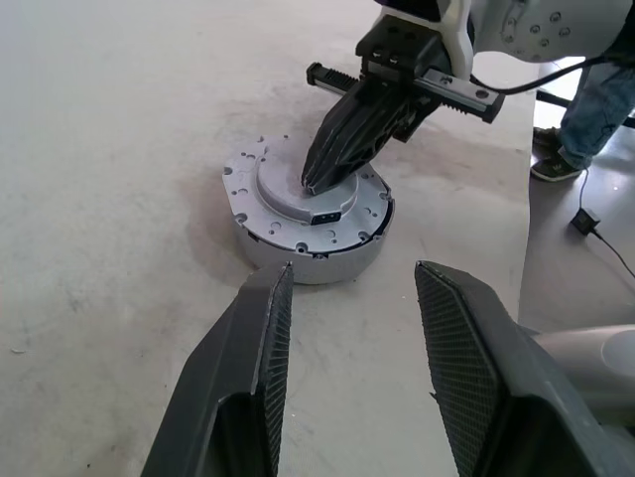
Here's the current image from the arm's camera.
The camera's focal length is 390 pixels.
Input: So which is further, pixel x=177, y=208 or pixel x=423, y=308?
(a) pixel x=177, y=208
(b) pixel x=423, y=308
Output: a
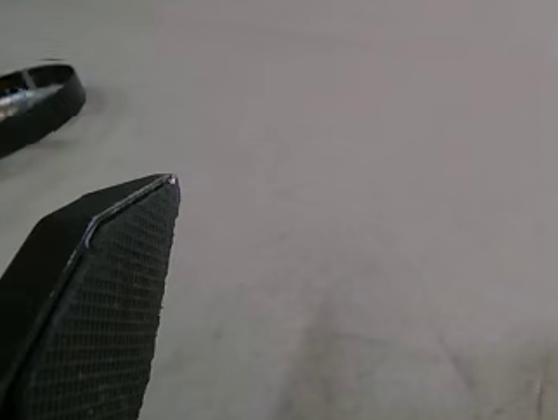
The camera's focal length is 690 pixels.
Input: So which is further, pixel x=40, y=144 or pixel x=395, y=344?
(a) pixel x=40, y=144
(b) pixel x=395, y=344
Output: a
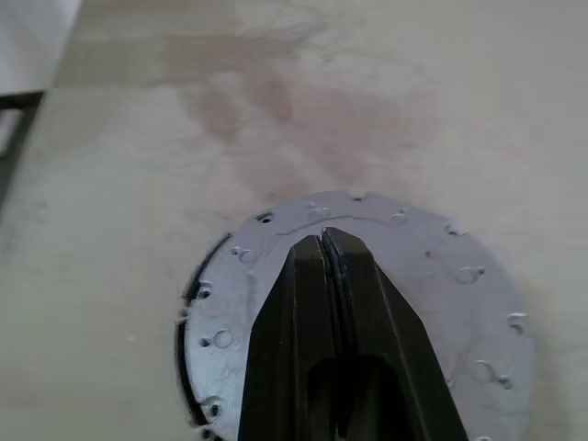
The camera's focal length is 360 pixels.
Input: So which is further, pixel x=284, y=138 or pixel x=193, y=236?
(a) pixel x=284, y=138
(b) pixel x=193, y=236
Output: a
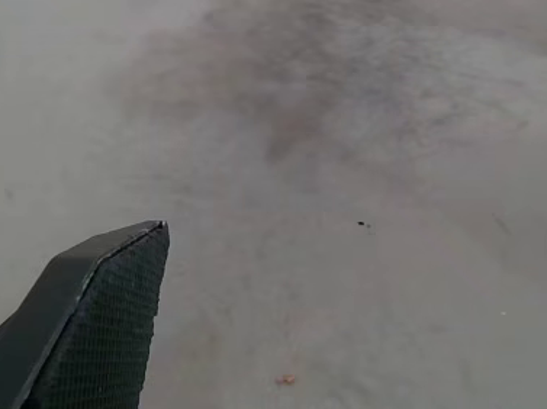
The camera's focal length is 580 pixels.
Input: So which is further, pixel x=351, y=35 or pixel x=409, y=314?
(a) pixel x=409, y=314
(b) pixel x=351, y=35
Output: b
